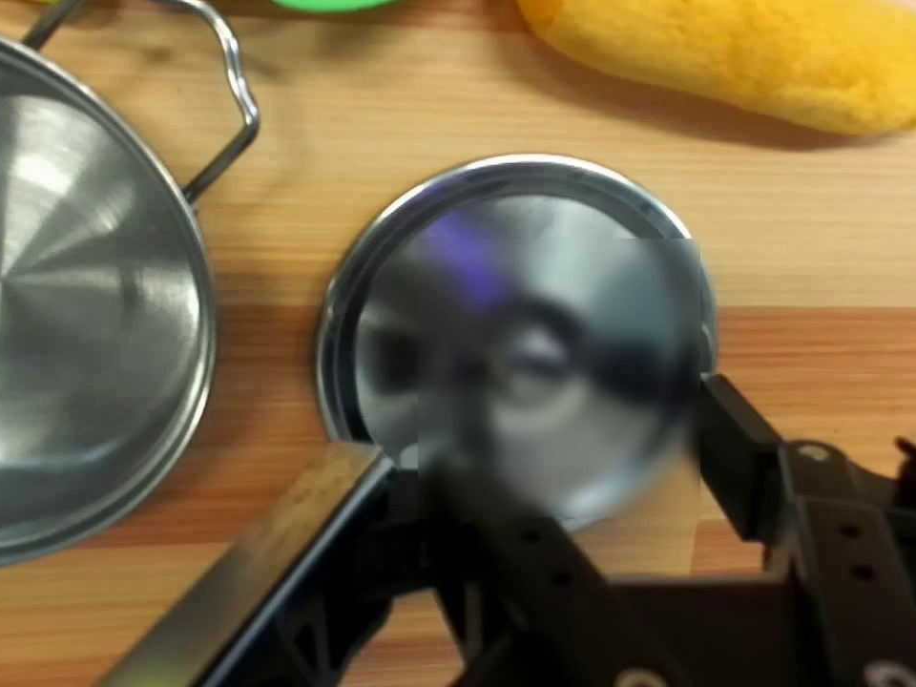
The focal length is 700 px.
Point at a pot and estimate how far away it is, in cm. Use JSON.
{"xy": [16, 287], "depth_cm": 14.5}
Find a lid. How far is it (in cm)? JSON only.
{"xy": [530, 277], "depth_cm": 16.2}
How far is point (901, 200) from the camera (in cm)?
17.5
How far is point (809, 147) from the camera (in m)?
0.17
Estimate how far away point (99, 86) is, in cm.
14.3
